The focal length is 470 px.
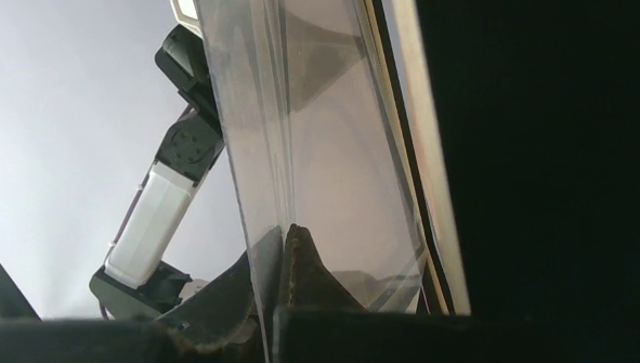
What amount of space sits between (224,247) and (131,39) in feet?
1.43

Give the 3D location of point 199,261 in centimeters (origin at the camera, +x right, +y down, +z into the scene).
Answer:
(-25.3, 16.8, 96.6)

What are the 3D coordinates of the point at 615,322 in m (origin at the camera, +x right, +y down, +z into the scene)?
(0.070, 0.033, 0.112)

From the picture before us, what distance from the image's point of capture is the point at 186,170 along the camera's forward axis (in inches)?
20.36

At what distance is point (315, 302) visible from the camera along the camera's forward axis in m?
0.08

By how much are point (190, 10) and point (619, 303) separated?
0.40 metres

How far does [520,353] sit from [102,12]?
0.84m

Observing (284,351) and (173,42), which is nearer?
(284,351)

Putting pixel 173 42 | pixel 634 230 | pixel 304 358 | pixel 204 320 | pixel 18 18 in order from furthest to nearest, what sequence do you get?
pixel 18 18, pixel 173 42, pixel 634 230, pixel 204 320, pixel 304 358

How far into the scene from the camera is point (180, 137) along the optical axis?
1.642 ft

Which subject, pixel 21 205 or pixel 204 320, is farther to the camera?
pixel 21 205

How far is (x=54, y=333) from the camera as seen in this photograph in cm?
3.2

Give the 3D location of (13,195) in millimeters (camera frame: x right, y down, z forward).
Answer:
(-625, 29, 911)

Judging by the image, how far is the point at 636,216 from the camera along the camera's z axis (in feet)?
0.31

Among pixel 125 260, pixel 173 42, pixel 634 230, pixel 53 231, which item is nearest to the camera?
pixel 634 230

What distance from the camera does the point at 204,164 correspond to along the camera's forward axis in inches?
20.23

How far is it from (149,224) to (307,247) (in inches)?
18.77

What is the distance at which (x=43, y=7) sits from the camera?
28.55 inches

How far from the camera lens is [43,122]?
0.83 m

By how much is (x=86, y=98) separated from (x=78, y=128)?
6.6 cm

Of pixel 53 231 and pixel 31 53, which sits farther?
pixel 53 231

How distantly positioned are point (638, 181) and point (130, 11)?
781 mm

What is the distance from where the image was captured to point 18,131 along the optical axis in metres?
0.84
